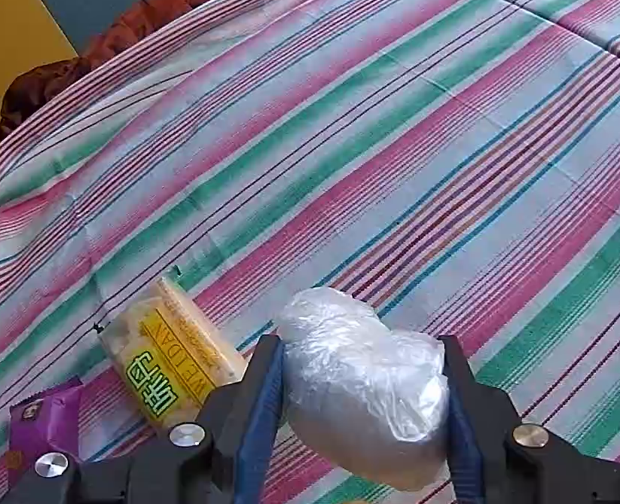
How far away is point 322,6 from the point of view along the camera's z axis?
13.00 inches

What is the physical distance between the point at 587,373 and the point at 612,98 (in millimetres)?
151

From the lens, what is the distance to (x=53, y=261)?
286mm

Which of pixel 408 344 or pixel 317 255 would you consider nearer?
pixel 408 344

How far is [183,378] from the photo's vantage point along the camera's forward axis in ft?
0.612

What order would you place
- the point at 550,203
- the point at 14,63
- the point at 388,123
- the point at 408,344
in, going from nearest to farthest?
1. the point at 408,344
2. the point at 550,203
3. the point at 388,123
4. the point at 14,63

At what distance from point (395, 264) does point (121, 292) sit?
0.155 metres

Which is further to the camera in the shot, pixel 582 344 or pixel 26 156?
pixel 26 156

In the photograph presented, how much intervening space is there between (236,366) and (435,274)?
9.2cm

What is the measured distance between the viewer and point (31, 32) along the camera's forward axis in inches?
25.07

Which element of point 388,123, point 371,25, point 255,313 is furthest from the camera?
point 371,25

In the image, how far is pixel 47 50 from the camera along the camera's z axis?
67.1 cm

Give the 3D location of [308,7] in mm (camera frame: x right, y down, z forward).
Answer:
(-5, -196, 337)

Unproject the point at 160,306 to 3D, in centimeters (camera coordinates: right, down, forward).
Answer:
(-7.1, 2.6, 21.1)

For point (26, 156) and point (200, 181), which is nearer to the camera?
point (200, 181)

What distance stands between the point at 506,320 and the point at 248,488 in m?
0.128

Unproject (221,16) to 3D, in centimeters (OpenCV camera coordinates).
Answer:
(-8.5, -21.3, 38.0)

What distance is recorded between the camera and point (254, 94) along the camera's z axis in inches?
11.68

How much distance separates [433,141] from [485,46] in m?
0.086

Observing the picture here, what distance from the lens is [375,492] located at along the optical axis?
155 millimetres

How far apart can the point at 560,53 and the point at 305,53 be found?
0.172 m

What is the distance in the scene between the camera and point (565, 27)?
0.236m

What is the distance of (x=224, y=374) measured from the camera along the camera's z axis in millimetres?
184
